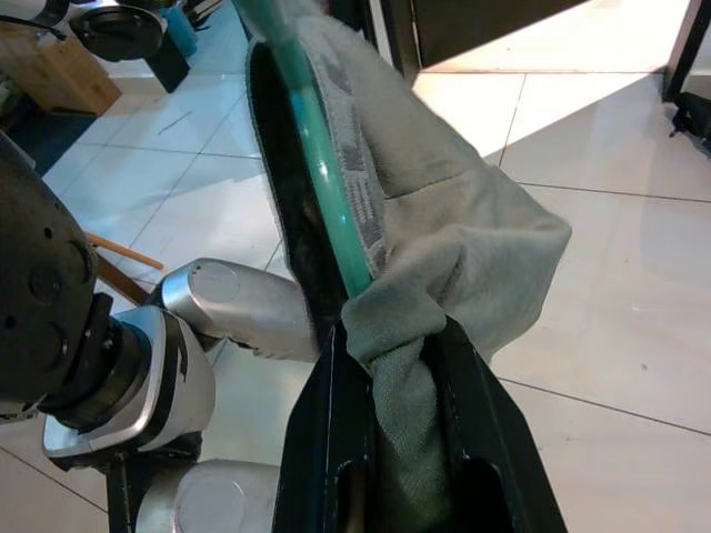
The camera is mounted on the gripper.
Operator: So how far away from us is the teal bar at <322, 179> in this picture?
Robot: Somewhere near 9.5 centimetres.
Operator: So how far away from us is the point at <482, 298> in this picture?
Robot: Somewhere near 12.1 centimetres.
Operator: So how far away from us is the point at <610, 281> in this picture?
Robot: Somewhere near 92.5 centimetres.
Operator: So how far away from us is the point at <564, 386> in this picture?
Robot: Somewhere near 86.1 centimetres.
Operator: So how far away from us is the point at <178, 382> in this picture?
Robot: Somewhere near 32.2 centimetres.
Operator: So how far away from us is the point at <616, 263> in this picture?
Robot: Somewhere near 93.8 centimetres.
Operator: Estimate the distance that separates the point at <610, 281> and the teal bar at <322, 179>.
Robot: Approximately 98.9 centimetres.
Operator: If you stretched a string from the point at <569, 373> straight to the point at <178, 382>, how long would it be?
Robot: Somewhere around 78.4 centimetres.
